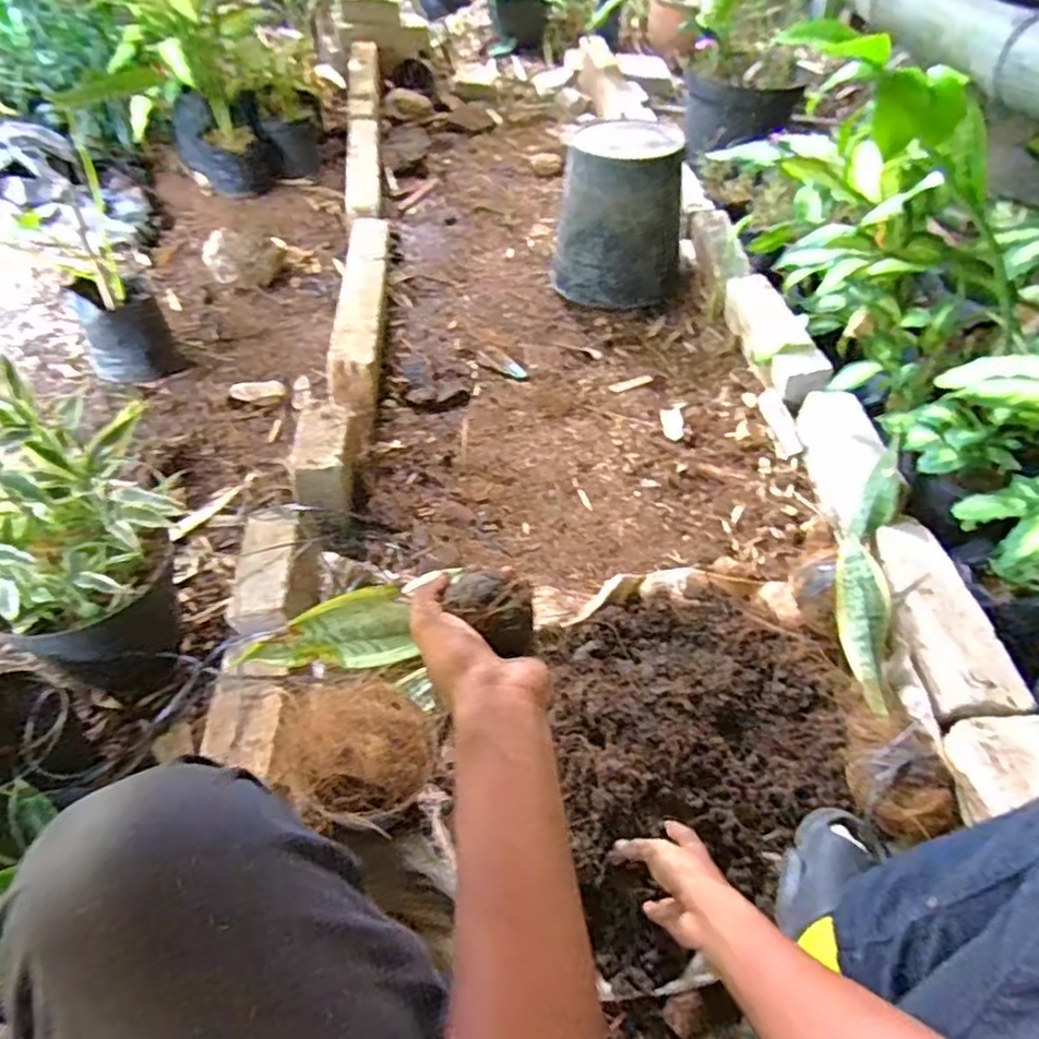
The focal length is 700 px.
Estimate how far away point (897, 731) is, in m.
0.799
